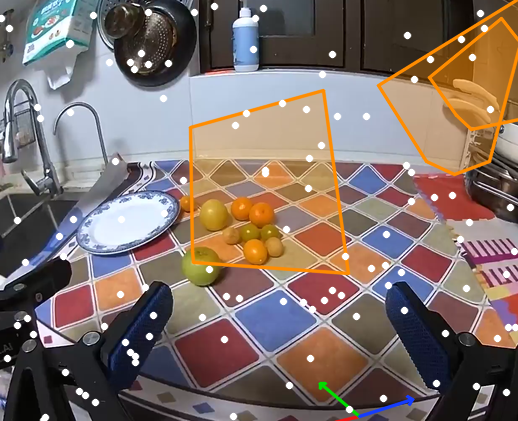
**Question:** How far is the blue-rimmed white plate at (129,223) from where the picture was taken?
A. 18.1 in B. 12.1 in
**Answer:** A.

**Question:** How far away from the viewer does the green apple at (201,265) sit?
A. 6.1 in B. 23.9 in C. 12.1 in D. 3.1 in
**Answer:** C.

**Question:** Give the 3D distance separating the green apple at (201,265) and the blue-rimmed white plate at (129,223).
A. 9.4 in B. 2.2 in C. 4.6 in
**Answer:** A.

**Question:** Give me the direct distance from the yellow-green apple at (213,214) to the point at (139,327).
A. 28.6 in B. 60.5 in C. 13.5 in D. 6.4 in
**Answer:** C.

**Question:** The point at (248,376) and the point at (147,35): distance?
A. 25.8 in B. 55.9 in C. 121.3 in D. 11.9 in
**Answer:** A.

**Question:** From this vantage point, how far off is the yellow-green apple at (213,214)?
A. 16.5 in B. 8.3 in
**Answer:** A.

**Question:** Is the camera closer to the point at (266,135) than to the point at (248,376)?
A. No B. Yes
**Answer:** A.

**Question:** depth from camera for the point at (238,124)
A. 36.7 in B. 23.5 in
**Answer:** B.

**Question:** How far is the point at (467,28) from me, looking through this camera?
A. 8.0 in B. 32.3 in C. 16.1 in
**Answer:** C.

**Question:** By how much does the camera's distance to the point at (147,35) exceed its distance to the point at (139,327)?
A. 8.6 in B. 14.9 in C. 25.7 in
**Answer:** B.

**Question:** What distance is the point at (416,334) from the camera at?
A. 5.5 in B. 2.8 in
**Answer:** B.

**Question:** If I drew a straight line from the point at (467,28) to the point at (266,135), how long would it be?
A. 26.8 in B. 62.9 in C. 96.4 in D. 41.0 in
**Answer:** A.

